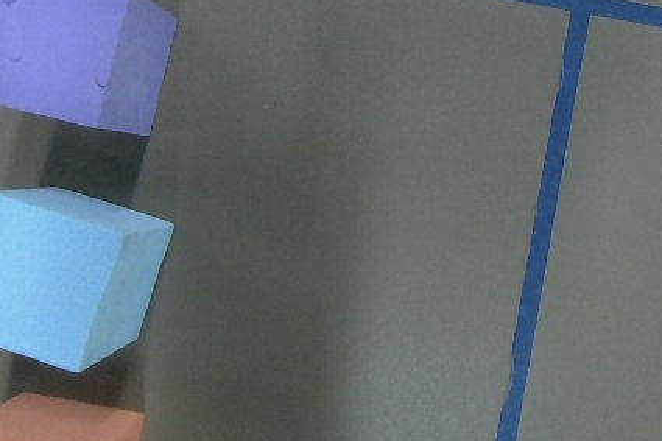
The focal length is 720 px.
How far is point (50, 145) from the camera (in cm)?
35.7
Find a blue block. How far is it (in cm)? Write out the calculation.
Pixel: (59, 271)
Endpoints: (32, 355), (84, 196)
Size in the image = sqrt((84 - 32)^2 + (355 - 196)^2) = 167 px
Real size ≈ 7.4 cm
Depth = focal length * real size / size in the image = 720 * 7.4 / 167 = 31.9 cm
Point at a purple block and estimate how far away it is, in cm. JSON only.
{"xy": [64, 45], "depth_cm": 29.8}
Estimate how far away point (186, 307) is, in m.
0.357
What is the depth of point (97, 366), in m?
0.355
